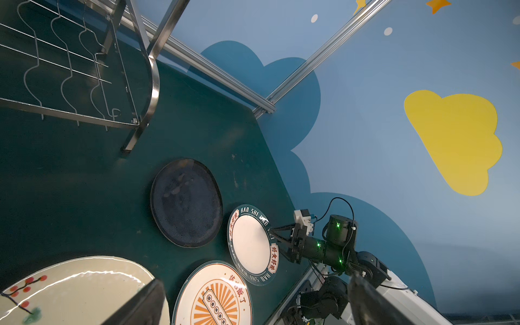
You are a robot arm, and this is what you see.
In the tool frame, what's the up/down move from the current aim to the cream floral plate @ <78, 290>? Down 0.119 m.
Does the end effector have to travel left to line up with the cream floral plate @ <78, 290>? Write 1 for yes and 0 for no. 1
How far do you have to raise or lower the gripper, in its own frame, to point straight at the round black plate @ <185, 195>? Down 0.118 m.
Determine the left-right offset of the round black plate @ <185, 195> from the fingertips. Left 0.150 m.
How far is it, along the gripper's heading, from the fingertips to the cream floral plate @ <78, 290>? Approximately 0.079 m.
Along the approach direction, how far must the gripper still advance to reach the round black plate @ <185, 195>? Approximately 0.277 m.
